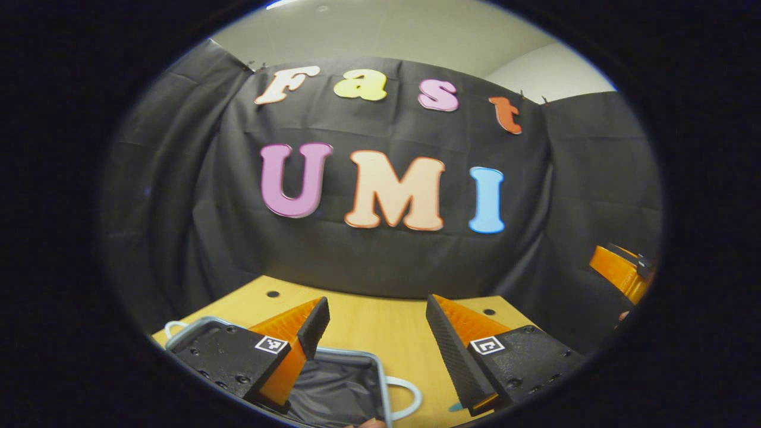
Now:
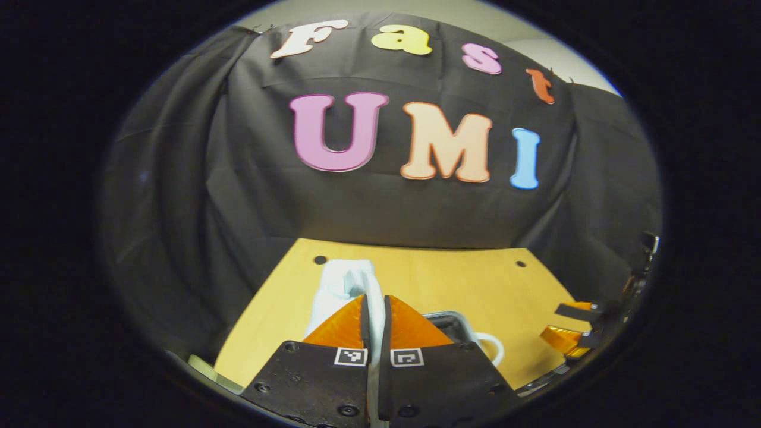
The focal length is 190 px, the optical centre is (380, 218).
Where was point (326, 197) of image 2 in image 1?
[283, 240]
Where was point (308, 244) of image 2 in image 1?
[268, 281]
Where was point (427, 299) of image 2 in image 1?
[359, 345]
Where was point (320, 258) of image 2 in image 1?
[273, 293]
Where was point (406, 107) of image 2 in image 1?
[353, 156]
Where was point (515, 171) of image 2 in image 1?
[475, 214]
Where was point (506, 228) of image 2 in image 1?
[472, 276]
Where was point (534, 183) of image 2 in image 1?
[499, 225]
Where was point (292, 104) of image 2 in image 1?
[262, 152]
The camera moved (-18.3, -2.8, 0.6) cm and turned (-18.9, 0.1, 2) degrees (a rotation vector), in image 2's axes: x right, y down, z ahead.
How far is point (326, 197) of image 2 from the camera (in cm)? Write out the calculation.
Same point in image 1: (283, 240)
Lens distortion: too large to triangulate
Depth ≈ 65.5 cm
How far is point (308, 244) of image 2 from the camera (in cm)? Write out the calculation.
Same point in image 1: (268, 281)
Lens distortion: too large to triangulate
Depth ≈ 72.1 cm
